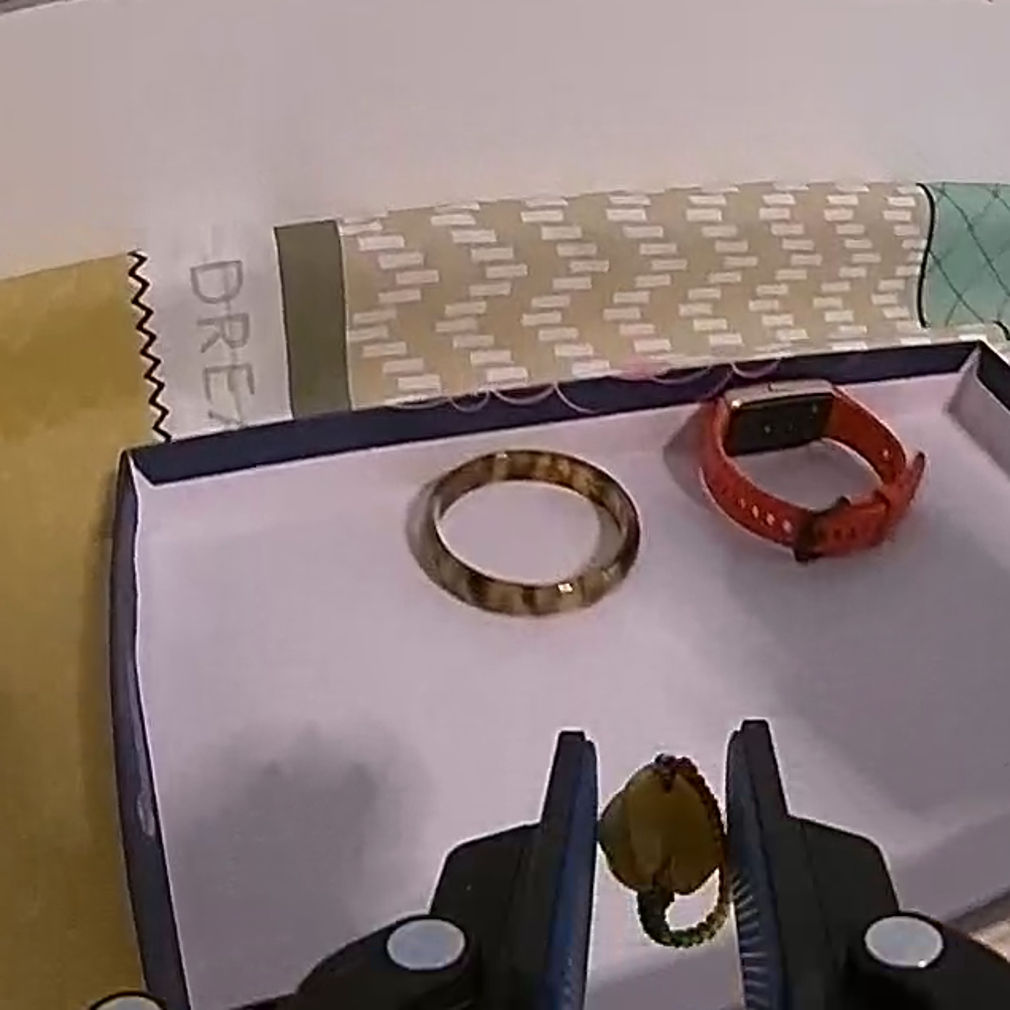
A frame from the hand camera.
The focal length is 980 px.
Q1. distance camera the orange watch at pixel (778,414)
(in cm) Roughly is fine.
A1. 31 cm

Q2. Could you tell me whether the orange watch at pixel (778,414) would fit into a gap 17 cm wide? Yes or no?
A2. yes

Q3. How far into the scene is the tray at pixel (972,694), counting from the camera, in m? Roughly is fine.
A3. 0.26 m

